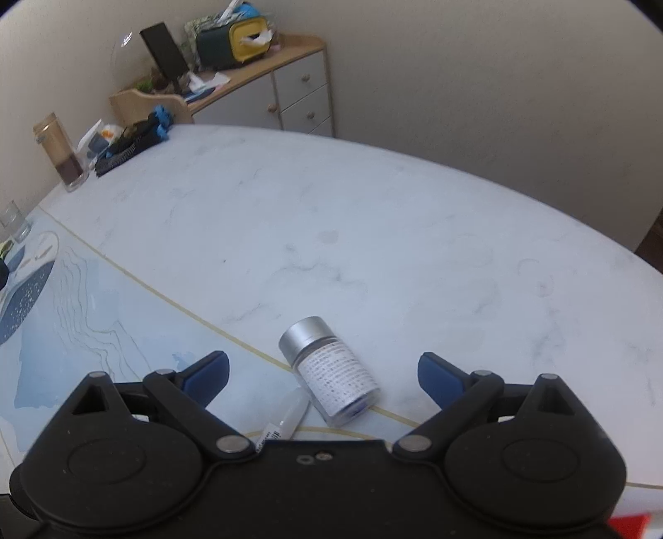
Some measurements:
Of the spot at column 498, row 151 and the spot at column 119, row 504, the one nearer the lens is the spot at column 119, row 504.
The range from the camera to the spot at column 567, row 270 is 250 millimeters.
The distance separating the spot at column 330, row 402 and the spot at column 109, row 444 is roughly 140 millimeters.
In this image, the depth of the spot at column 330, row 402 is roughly 173 millimeters.
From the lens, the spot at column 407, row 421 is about 194 millimeters away.
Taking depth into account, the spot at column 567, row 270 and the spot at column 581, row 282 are 21 millimeters apart.
